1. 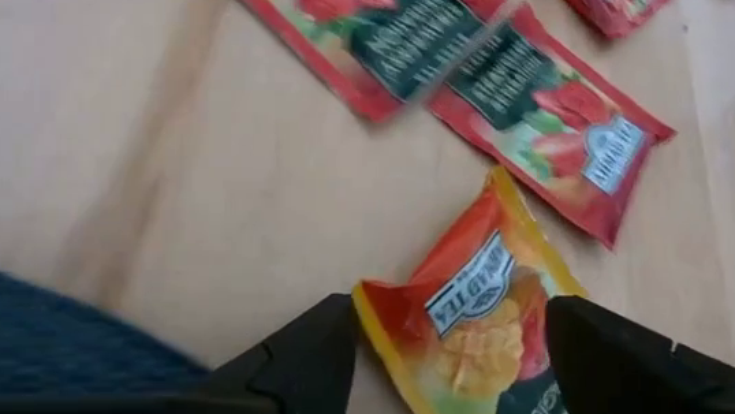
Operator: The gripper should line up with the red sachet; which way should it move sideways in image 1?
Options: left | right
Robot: right
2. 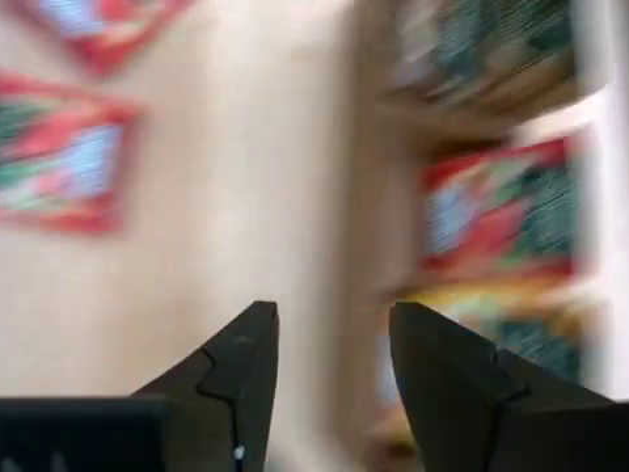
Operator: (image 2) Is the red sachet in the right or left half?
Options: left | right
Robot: left
